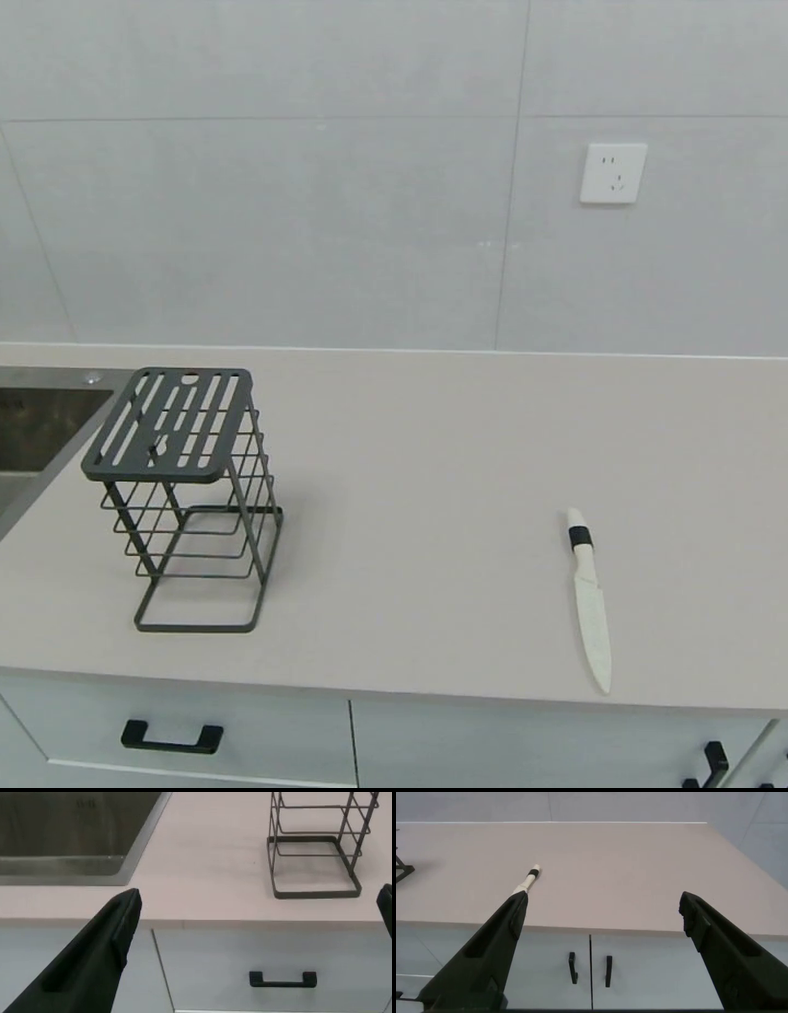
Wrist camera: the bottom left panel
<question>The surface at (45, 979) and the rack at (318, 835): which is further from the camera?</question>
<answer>My answer is the rack at (318, 835).</answer>
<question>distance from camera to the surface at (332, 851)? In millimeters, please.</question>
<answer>Somewhere near 472 mm.</answer>
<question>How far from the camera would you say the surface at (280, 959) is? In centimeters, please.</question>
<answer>That's 43.9 cm.</answer>
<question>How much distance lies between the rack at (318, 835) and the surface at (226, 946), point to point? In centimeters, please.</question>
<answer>Best guess: 26.0 cm.</answer>
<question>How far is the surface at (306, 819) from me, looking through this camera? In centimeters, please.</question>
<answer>Roughly 57.5 cm from the viewpoint.</answer>
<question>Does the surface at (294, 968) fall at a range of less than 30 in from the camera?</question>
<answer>yes</answer>
